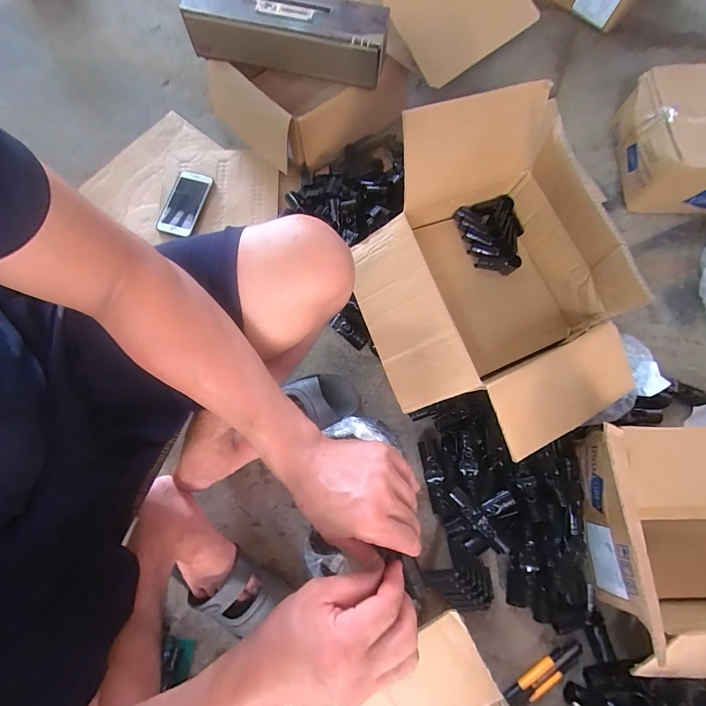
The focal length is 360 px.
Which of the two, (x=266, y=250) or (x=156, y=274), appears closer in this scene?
(x=156, y=274)

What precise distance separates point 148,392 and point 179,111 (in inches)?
34.73

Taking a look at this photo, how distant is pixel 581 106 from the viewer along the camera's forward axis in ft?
3.144

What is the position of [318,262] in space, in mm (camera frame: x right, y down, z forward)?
(-36, -94, 375)

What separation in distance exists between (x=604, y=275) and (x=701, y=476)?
357mm

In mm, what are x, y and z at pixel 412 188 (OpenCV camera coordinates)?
(97, -269, 591)

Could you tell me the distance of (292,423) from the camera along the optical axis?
34.9 centimetres

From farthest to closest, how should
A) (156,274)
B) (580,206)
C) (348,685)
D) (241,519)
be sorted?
(241,519) → (580,206) → (156,274) → (348,685)

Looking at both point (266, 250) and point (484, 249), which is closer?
point (266, 250)

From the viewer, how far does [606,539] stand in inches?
23.48

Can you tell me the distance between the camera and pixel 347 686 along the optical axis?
0.254 m

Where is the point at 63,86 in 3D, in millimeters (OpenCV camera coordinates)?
(-776, -715, 970)

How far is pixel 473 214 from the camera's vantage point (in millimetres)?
701

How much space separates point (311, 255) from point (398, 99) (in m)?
0.696

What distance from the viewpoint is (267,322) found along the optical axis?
383 mm

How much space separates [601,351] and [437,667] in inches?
20.80

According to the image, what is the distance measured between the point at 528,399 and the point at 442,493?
0.230 metres

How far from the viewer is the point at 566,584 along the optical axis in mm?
605

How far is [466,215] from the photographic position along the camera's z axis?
700 mm

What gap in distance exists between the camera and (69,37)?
3.469ft

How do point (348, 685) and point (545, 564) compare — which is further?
point (545, 564)

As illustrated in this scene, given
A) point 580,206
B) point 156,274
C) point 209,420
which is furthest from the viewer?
point 580,206

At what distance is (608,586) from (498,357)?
1.349 ft
